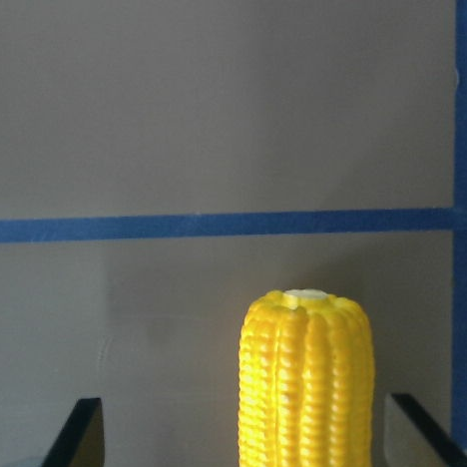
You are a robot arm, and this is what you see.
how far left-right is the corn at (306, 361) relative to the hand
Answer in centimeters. Right: 2.4 cm.
